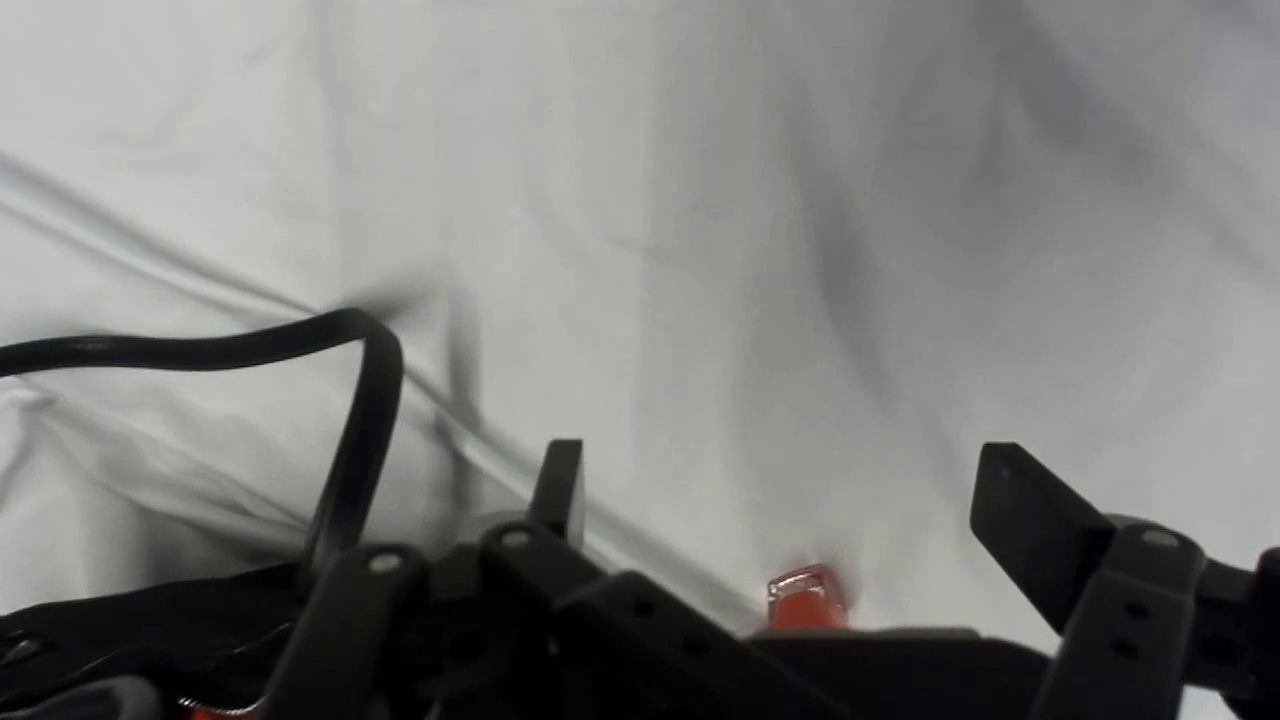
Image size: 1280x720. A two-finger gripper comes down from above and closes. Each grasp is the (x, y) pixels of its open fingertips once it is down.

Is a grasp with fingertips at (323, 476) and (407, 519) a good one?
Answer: Yes

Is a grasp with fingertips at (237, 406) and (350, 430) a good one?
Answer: No

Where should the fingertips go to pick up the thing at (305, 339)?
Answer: [[315, 406], [407, 514]]

